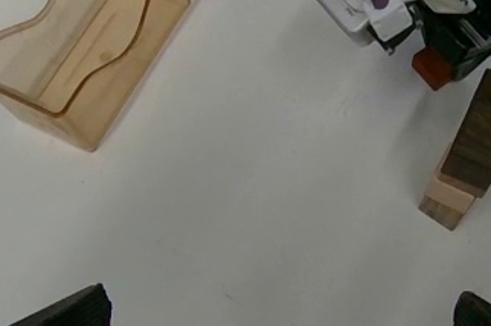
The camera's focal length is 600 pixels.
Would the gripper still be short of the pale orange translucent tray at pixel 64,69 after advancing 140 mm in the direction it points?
yes
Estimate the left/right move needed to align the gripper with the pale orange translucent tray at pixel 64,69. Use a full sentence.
Measured left/right from the fingertips, the pale orange translucent tray at pixel 64,69 sits 7.3 in to the left.
